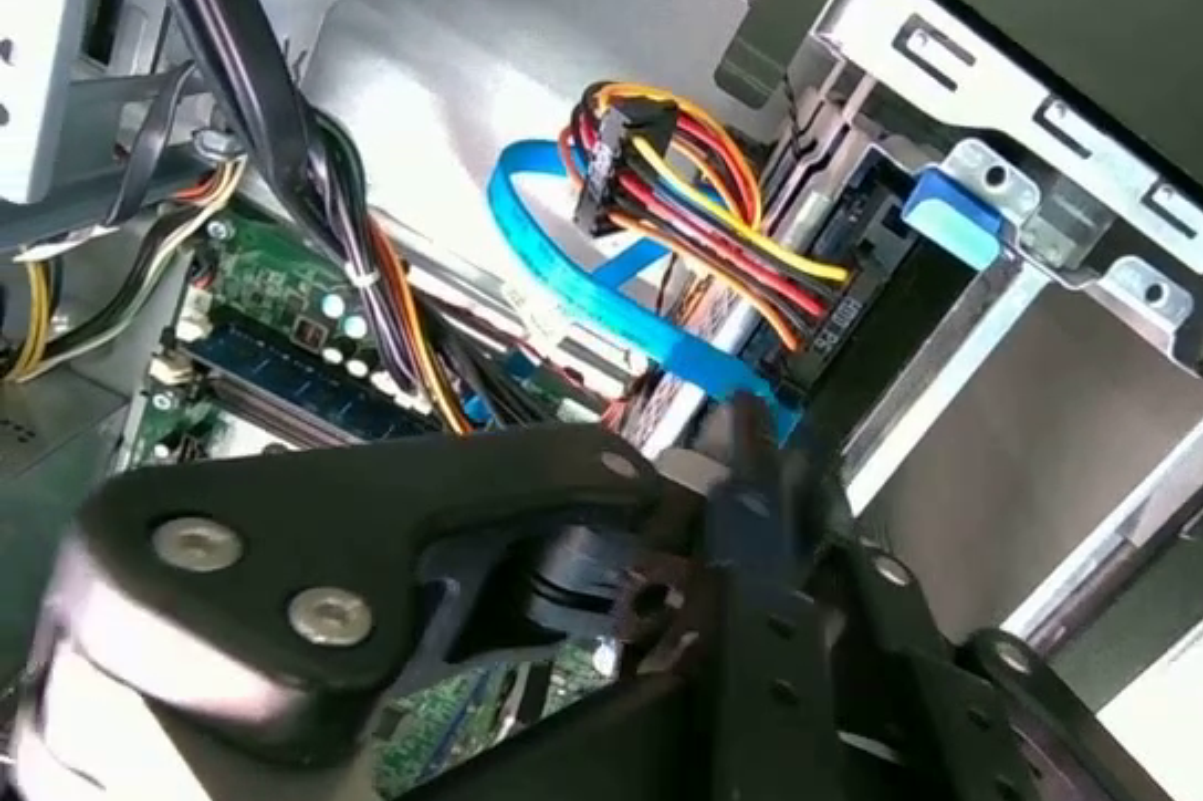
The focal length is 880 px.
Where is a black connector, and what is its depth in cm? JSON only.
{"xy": [651, 120], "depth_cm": 15.0}
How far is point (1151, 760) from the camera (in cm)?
42.1
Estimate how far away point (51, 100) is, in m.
0.138
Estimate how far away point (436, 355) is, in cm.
26.0
